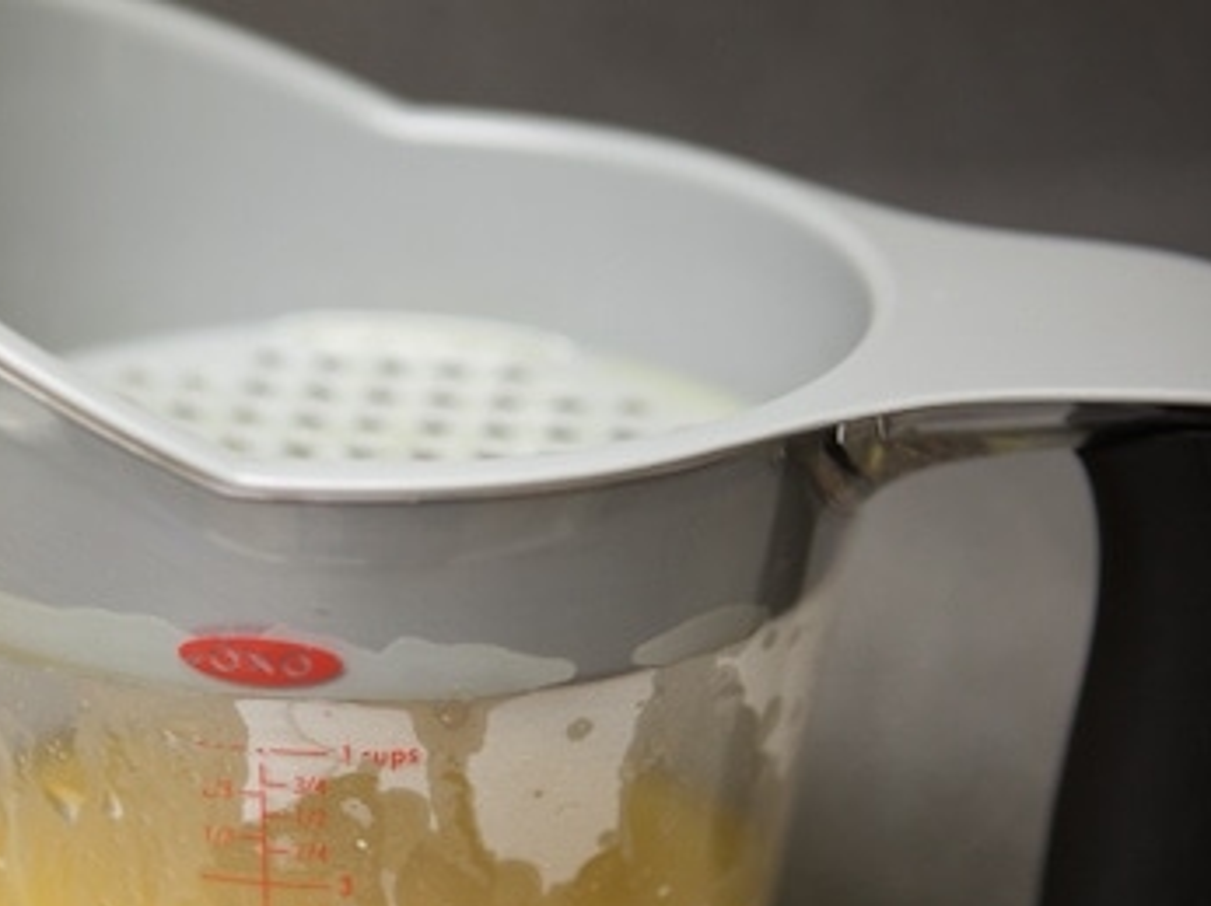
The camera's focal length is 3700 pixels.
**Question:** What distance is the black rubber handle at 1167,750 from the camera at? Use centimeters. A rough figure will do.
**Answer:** ~50 centimeters.

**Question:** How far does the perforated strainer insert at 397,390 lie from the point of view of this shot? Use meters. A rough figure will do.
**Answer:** ~0.57 meters.

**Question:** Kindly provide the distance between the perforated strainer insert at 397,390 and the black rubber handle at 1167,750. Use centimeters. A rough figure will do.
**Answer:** ~14 centimeters.

